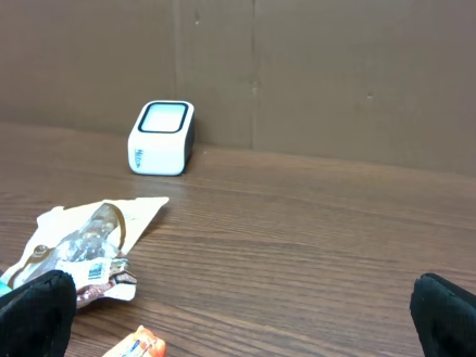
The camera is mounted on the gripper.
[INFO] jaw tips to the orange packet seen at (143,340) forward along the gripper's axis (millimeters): 92
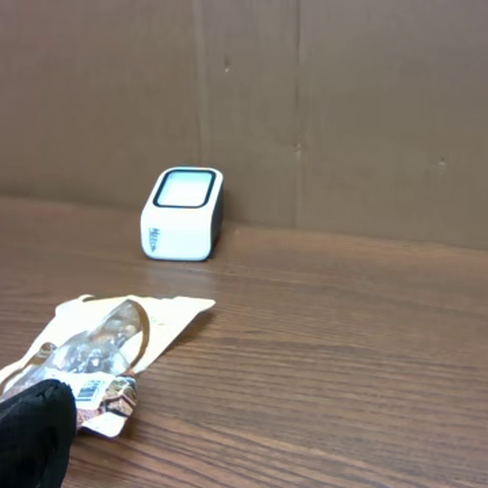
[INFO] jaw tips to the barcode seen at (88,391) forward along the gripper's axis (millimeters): 160
